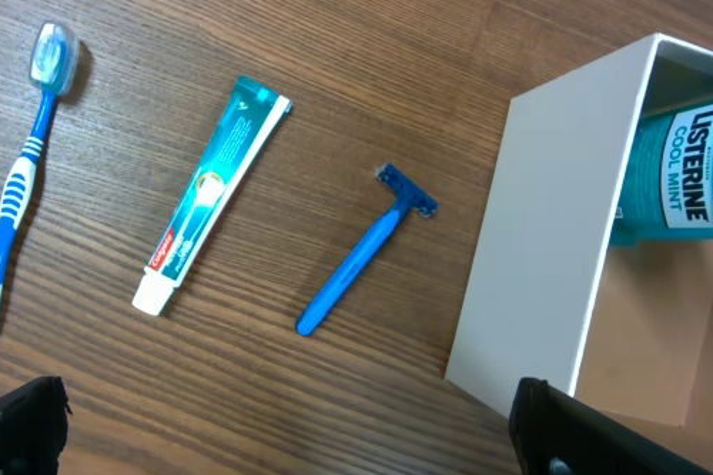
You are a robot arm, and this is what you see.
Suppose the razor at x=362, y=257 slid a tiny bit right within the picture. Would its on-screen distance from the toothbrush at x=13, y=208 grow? yes
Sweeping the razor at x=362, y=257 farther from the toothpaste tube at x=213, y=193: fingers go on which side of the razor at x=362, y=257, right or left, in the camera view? left
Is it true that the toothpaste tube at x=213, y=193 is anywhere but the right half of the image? yes
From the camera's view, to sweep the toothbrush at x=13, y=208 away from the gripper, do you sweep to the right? no
